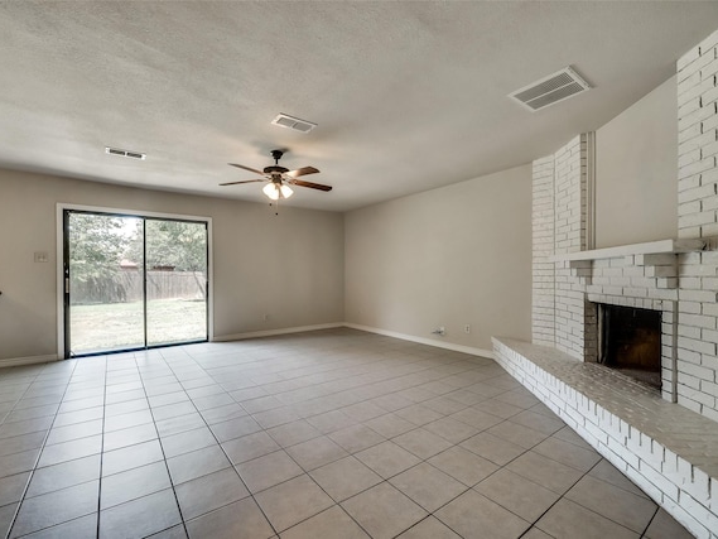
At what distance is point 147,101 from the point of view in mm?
2644

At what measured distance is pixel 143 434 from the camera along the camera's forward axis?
2573 millimetres

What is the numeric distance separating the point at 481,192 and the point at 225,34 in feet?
13.3

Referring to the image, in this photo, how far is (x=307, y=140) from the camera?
349 centimetres

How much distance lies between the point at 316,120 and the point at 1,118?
112 inches

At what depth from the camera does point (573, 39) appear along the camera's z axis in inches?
80.9

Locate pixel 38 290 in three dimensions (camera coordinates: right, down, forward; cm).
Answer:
(-464, 31, 458)

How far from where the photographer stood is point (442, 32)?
77.0 inches

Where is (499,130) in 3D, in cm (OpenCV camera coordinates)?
(141, -140, 336)

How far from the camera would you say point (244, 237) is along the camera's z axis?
645 centimetres

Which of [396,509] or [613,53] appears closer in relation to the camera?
[396,509]

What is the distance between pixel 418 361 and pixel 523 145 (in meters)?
3.05

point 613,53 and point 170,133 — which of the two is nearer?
point 613,53

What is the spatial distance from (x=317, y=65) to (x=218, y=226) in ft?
15.2

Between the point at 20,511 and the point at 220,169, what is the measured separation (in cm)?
382

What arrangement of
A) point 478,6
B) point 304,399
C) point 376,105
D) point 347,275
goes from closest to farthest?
point 478,6 < point 376,105 < point 304,399 < point 347,275

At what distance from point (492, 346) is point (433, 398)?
190 centimetres

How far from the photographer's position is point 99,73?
226 cm

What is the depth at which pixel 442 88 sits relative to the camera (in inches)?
101

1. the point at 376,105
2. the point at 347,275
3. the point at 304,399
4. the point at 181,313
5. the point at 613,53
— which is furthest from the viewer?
the point at 347,275

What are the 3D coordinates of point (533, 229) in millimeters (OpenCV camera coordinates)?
(2290, -534, 4410)

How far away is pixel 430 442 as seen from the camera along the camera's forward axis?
251 centimetres
